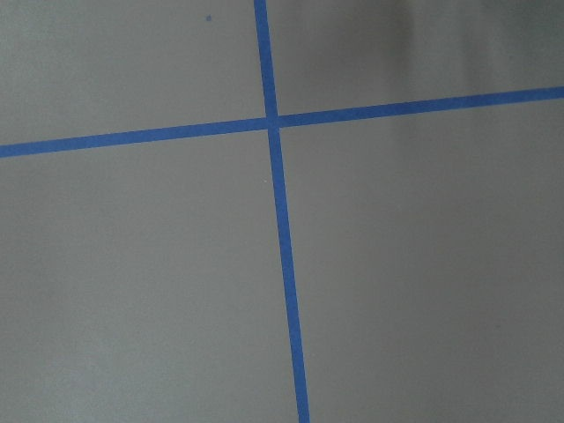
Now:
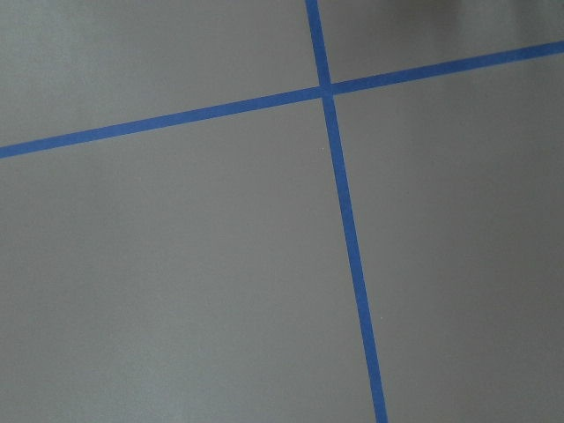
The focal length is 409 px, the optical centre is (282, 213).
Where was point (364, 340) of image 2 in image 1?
[295, 376]
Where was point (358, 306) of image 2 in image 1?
[291, 342]
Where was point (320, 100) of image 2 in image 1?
[266, 131]
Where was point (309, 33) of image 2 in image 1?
[258, 62]
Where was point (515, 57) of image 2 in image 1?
[461, 104]
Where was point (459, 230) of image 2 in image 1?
[395, 272]
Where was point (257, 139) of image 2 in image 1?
[199, 167]
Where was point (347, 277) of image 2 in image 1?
[282, 312]
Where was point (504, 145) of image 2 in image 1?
[444, 191]
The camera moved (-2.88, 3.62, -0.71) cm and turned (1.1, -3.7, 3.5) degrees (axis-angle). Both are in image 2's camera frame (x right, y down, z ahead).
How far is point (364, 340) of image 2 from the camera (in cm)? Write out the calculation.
Same point in image 1: (295, 376)
Lens distortion: small
Corrected for the turn = (295, 376) rotated by (-1.1, 3.7, -3.5) degrees = (332, 384)
Shift in y = 384 − 340 = 44 px
Pixels from centre = 384 − 213 = 171 px
Depth = (focal length × move down − pixels from centre × move ahead) / shift = (409 × 3.62 − 171 × (-0.71)) / 44 = (1480.58 − (-121.41)) / 44 = 1601.99 / 44 = 36.4 cm
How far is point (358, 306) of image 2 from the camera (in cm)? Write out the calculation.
Same point in image 1: (291, 342)
Lens distortion: small
Corrected for the turn = (291, 342) rotated by (-1.1, 3.7, -3.5) degrees = (326, 350)
Shift in y = 350 − 306 = 44 px
Pixels from centre = 350 − 213 = 137 px
Depth = (focal length × move down − pixels from centre × move ahead) / shift = (409 × 3.62 − 137 × (-0.71)) / 44 = (1480.58 − (-97.27)) / 44 = 1577.85 / 44 = 35.9 cm
